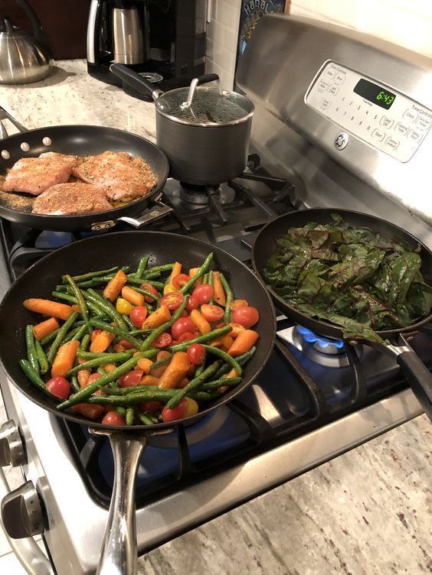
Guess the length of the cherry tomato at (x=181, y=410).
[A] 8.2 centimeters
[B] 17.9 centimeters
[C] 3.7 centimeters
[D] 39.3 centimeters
[C]
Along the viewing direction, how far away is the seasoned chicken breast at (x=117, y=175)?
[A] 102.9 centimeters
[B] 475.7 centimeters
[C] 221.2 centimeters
[A]
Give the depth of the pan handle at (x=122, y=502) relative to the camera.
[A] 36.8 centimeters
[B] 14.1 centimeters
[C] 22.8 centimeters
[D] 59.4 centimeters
[D]
